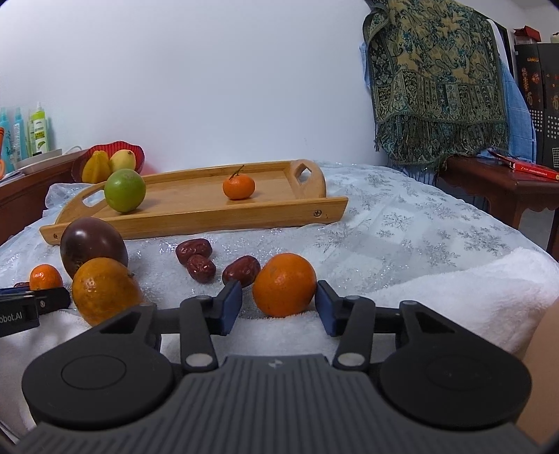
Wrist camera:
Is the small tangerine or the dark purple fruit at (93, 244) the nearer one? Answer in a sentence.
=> In the comparison between the small tangerine and the dark purple fruit at (93, 244), the closer to the camera is the dark purple fruit.
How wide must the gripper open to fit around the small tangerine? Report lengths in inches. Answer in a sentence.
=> For the small tangerine, the width is 1.5 inches.
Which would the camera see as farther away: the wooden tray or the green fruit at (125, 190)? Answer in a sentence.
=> Seen from the camera, of the wooden tray and the green fruit at (125, 190) the further one is the green fruit.
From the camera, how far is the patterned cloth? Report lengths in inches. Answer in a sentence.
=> The estimated depth of the patterned cloth from the camera is 24.3 inches.
